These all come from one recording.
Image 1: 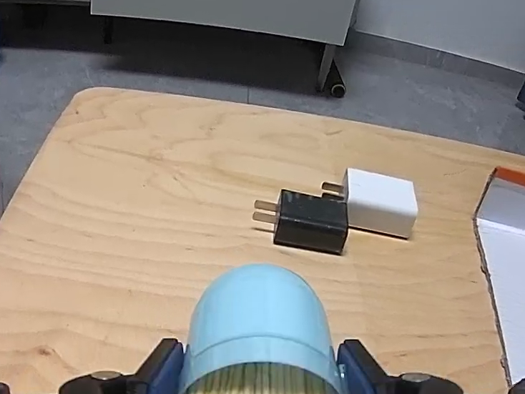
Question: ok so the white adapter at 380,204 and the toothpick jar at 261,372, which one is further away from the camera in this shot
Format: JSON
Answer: {"result": "white adapter"}

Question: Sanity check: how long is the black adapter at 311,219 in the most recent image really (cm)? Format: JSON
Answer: {"result_cm": 5.9}

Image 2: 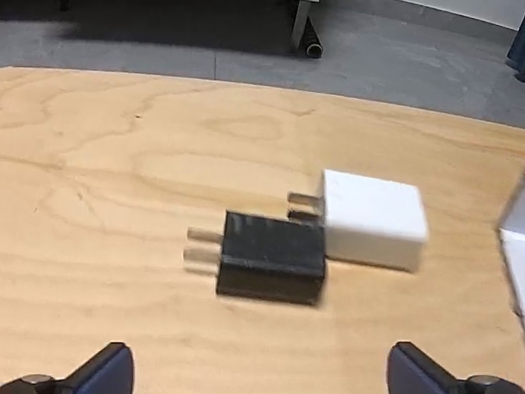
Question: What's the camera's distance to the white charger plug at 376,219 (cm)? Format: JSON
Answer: {"result_cm": 23.5}

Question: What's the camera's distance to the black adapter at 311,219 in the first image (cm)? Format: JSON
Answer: {"result_cm": 32.3}

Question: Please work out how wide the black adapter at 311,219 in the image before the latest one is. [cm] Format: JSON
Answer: {"result_cm": 3.5}

